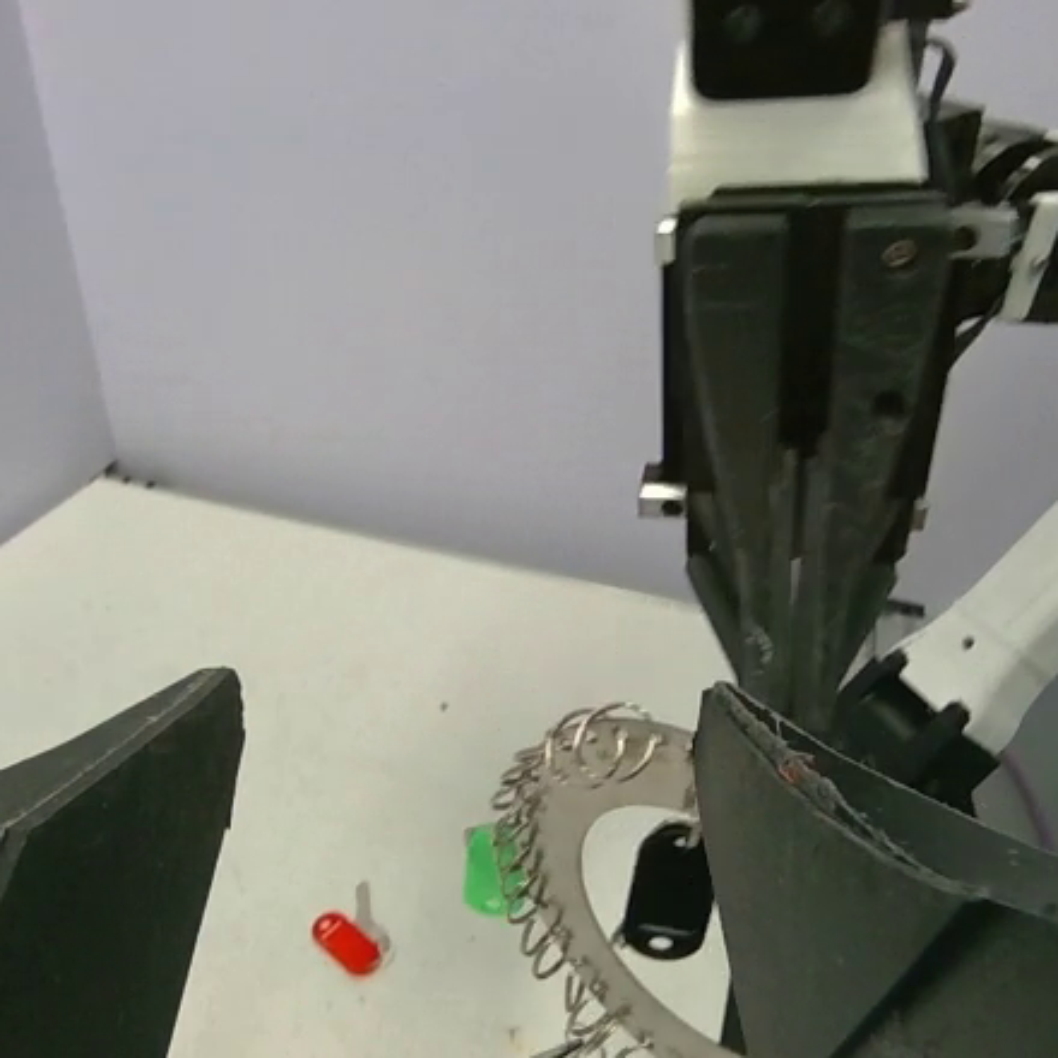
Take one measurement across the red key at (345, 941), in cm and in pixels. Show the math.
Real size ≈ 4.3 cm
Edges: (320, 920), (375, 967)
Size in pixels = sqrt((375 - 320)^2 + (967 - 920)^2) = 72 px
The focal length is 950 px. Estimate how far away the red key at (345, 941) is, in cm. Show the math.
Depth = focal length * real size / size in pixels = 950 * 4.3 / 72 = 56.7 cm
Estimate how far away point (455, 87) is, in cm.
70.9
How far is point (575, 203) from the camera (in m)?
0.727
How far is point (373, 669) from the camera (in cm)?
74.4
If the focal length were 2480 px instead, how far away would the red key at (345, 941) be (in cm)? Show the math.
Depth = focal length * real size / size in pixels = 2480 * 4.3 / 72 = 148.1 cm
